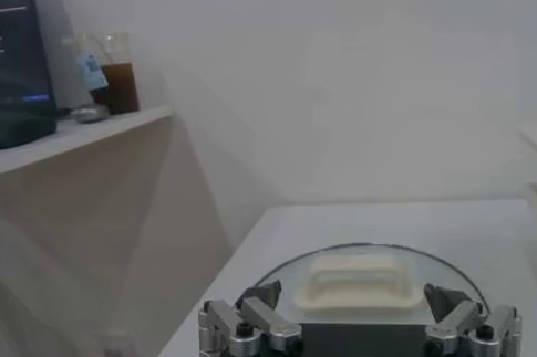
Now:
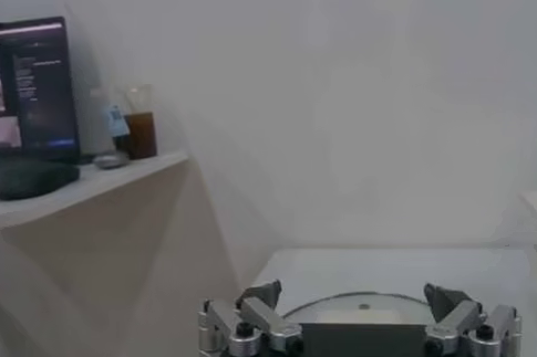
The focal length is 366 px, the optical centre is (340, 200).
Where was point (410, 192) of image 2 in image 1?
[403, 145]
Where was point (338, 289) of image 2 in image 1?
[331, 241]
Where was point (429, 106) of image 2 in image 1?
[422, 53]
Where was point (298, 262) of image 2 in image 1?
[290, 217]
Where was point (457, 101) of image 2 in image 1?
[452, 46]
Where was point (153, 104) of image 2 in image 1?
[131, 54]
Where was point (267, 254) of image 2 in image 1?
[258, 212]
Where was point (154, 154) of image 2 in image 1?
[136, 108]
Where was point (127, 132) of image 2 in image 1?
[105, 84]
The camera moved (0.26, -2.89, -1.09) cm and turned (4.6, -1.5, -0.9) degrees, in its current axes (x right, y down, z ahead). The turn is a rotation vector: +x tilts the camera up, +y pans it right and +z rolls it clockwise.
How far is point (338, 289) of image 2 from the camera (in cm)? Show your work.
Same point in image 1: (331, 241)
Lens distortion: small
With the camera's turn undone = (331, 241) rotated by (-4.6, 1.5, 0.9) degrees = (340, 271)
Disparity in y = 271 - 289 = -18 px
Pixels from centre = 271 - 200 = 71 px
Depth = (focal length * move down - pixels from centre * move ahead) / disparity = (366 * (-2.89) - 71 * (-1.09)) / (-18) = (-1057.74 - (-77.39)) / (-18) = -980.35 / (-18) = 54.5 cm
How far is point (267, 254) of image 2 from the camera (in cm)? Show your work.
Same point in image 1: (258, 212)
Lens distortion: small
With the camera's turn undone = (258, 212) rotated by (-4.6, 1.5, 0.9) degrees = (267, 240)
Disparity in y = 240 - 254 = -14 px
Pixels from centre = 240 - 200 = 40 px
Depth = (focal length * move down - pixels from centre * move ahead) / disparity = (366 * (-2.89) - 40 * (-1.09)) / (-14) = (-1057.74 - (-43.6)) / (-14) = -1014.14 / (-14) = 72.4 cm
